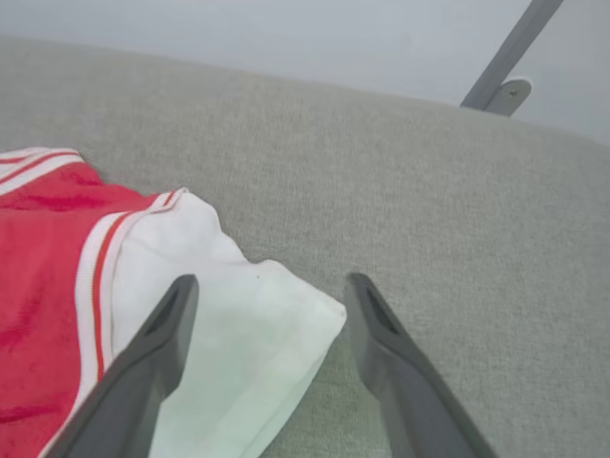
1. Is the camera closer to the spot at <302, 135> than to the spot at <52, 290>?
A: Yes B: No
B: No
2. How far does the camera sit from the spot at <227, 43>?
A: 11.7 centimetres B: 21.4 centimetres C: 39.4 centimetres
C: 39.4 centimetres
3. Let me know the depth of the spot at <81, 222>.
A: 9.6 centimetres B: 15.6 centimetres C: 25.2 centimetres D: 40.8 centimetres
B: 15.6 centimetres
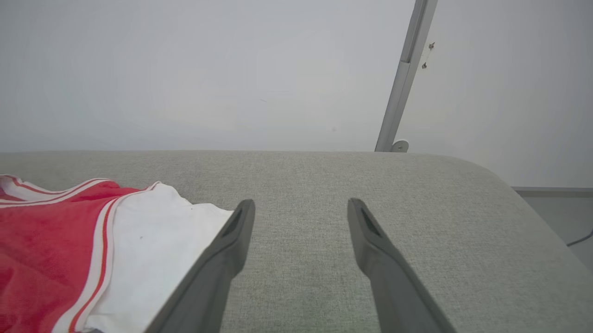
4. Is the camera closer to the spot at <105, 209> than to the spot at <468, 213>?
A: Yes B: No
A: Yes
5. How far does the camera sit from the spot at <154, 215>?
A: 21.1 centimetres B: 41.3 centimetres C: 10.8 centimetres
A: 21.1 centimetres
6. Let me know the depth of the spot at <466, 318>.
A: 8.2 centimetres B: 17.0 centimetres
B: 17.0 centimetres
